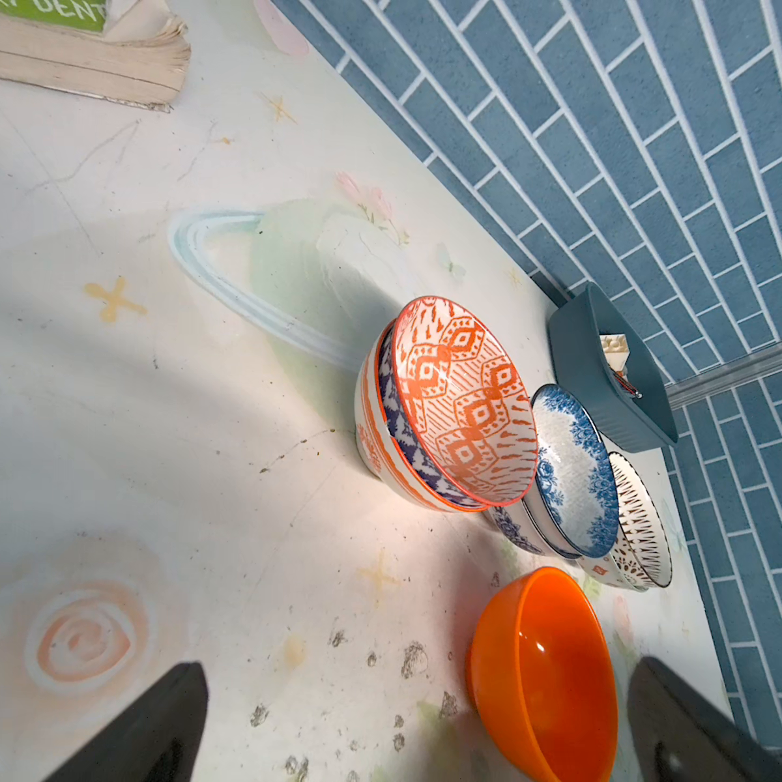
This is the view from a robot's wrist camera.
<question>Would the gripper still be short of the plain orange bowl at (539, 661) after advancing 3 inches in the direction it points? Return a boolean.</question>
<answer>true</answer>
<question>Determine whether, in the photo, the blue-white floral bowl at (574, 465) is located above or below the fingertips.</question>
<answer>above</answer>
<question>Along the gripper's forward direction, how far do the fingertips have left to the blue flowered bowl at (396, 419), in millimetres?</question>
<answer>~124 millimetres</answer>
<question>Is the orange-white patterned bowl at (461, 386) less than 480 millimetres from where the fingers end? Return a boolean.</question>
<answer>true</answer>
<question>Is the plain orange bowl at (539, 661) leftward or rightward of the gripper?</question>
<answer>right</answer>
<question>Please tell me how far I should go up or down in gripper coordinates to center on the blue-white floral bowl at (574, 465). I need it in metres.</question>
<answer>down: 0.11 metres</answer>
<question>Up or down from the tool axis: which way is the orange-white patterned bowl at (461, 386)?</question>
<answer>down</answer>
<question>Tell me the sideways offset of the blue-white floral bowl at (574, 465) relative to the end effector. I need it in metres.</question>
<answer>right: 0.13 metres</answer>
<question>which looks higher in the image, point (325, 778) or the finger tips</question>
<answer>the finger tips</answer>
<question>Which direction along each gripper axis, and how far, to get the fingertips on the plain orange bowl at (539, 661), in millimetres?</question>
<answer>right: 82 millimetres, down: 176 millimetres, forward: 128 millimetres</answer>
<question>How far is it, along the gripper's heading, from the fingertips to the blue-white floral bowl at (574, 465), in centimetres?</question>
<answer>~24 centimetres</answer>
